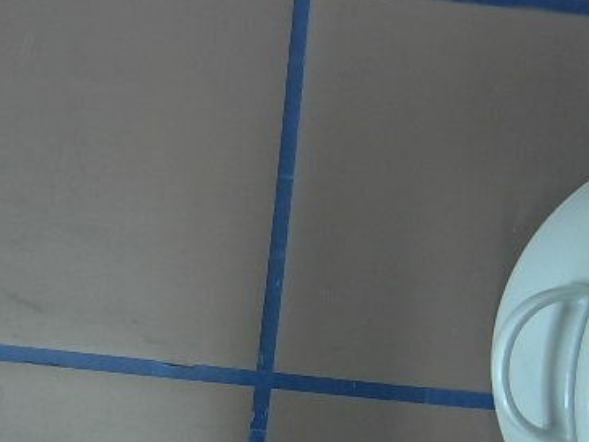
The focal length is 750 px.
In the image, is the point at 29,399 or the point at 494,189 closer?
the point at 29,399

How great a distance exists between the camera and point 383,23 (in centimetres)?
45.6

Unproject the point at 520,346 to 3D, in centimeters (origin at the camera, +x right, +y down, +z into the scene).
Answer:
(11.5, 6.4, 39.2)

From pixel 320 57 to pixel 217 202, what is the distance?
10.5cm

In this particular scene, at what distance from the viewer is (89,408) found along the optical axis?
0.431m

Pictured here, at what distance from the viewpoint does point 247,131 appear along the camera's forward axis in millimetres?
446

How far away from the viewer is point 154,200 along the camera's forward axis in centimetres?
43.9

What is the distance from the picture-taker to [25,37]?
435 millimetres

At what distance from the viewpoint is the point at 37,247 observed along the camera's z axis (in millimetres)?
431

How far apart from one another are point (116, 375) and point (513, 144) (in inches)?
10.72

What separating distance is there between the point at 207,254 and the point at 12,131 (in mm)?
136

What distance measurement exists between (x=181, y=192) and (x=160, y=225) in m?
0.023

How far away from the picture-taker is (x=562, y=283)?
0.383m

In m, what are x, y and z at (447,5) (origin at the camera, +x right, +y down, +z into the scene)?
(0.089, -0.126, 0.460)

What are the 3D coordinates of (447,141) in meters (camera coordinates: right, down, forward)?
(0.090, -0.047, 0.457)

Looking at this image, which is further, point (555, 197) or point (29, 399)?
point (555, 197)

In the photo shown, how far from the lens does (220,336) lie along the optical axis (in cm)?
44.0

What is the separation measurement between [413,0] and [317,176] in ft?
0.386

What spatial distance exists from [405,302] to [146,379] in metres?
0.161

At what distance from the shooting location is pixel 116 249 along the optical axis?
0.436 meters
